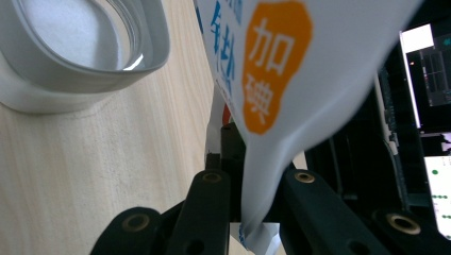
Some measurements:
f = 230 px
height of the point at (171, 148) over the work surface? about 0 millimeters
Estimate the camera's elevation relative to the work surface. about 210 millimeters
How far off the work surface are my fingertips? about 145 millimeters
